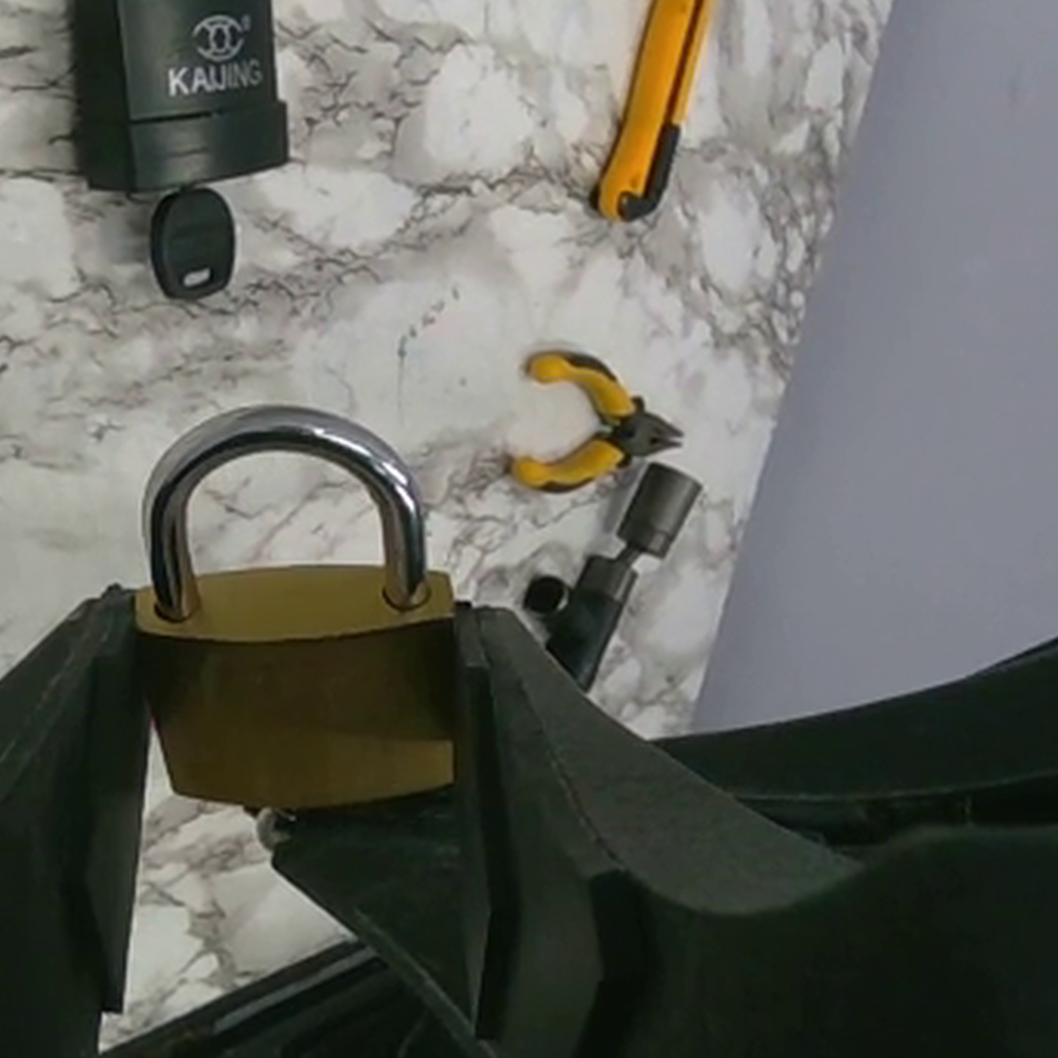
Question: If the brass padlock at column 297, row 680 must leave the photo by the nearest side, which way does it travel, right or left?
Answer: Left

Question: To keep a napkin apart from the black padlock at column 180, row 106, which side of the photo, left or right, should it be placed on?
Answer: Right

